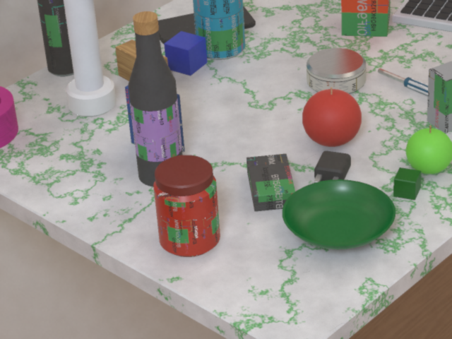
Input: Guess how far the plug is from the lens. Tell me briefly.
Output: 1.68m.
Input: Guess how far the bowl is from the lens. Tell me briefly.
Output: 1.62m.
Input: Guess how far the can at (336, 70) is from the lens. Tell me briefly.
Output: 1.85m.
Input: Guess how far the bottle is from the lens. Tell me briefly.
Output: 1.63m.
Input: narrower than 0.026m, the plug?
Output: No.
